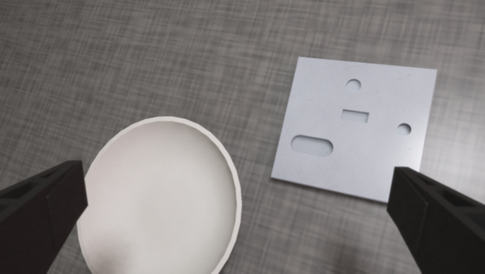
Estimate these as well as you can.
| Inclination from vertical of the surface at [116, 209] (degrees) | 53 |
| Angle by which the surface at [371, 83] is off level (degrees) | 0 |
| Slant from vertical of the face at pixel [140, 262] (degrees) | 53 |
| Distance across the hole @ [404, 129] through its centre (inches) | 0.3 |
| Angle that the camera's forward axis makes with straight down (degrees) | 24 |
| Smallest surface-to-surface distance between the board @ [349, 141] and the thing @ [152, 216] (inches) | 0.9 |
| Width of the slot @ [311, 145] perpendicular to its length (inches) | 0.4 |
